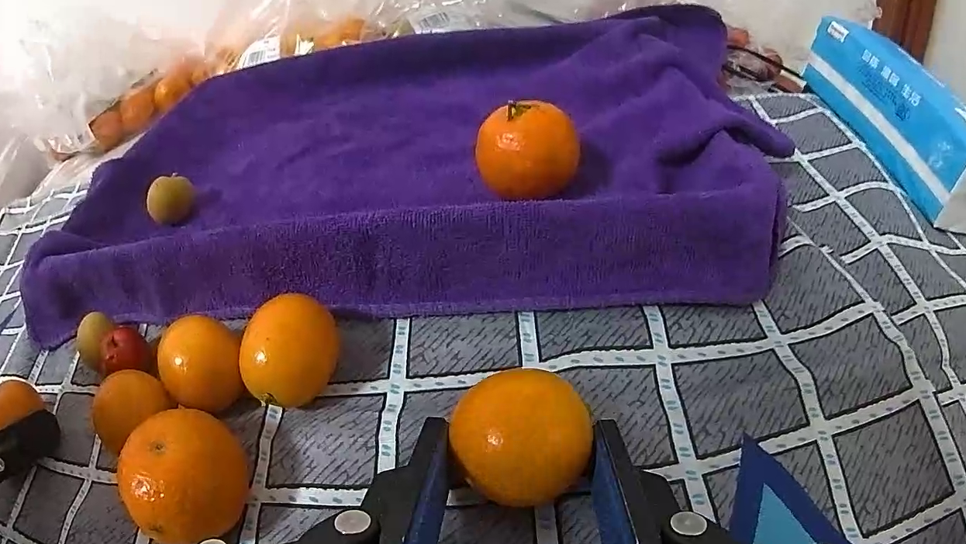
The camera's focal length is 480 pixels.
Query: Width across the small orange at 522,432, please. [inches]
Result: 1.3 inches.
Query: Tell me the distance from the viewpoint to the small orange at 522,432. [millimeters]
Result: 103 millimeters.
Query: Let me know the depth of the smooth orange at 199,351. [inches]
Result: 4.8 inches.
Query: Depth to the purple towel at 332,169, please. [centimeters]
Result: 22.3 centimeters.
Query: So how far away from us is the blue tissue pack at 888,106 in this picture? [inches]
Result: 7.6 inches.
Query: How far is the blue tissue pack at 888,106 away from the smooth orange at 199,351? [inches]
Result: 13.4 inches.
